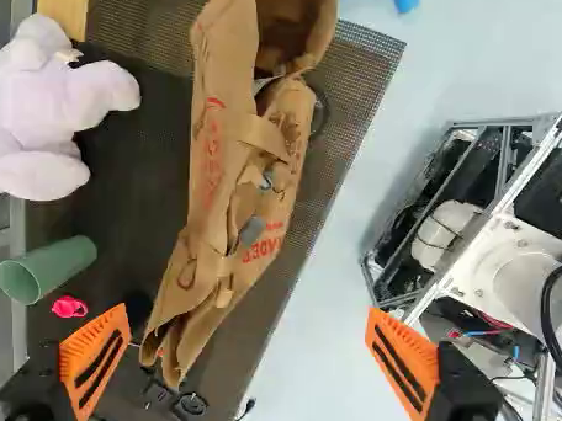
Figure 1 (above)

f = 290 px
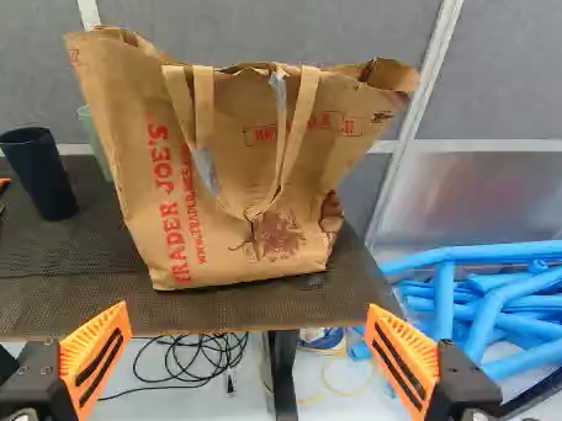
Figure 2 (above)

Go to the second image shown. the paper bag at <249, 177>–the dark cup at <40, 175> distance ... 41.2 cm
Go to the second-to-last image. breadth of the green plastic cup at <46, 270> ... 8.2 cm
